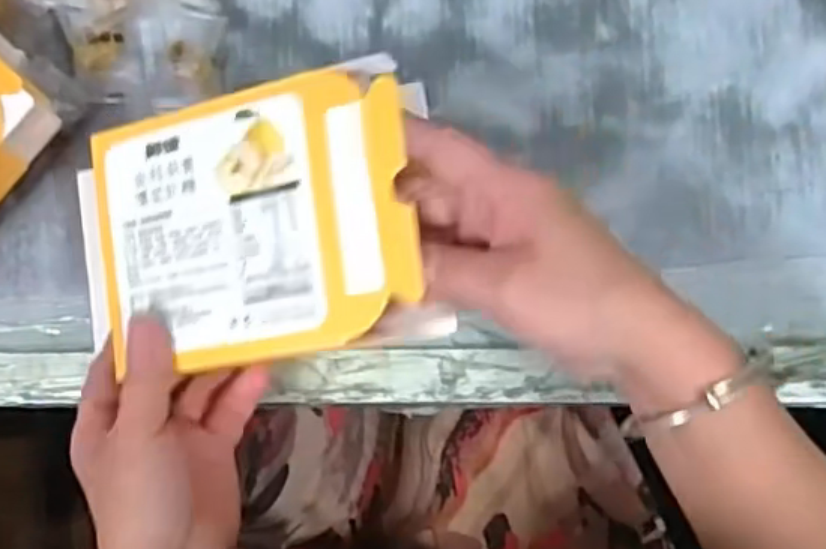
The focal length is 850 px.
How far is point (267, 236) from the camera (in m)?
0.336
